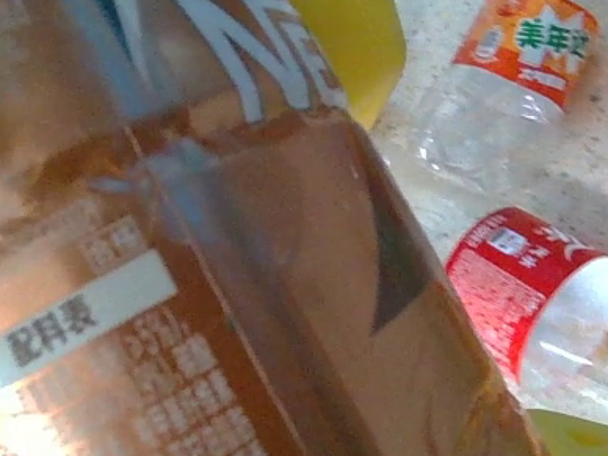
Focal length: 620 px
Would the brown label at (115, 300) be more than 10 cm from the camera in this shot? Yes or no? No
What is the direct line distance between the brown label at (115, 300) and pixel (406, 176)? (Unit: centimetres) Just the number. 30.8
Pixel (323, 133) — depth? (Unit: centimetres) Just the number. 6.8
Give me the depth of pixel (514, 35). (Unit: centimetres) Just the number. 25.8
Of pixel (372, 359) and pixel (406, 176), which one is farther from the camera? pixel (406, 176)
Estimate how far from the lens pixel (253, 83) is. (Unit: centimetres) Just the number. 6.5
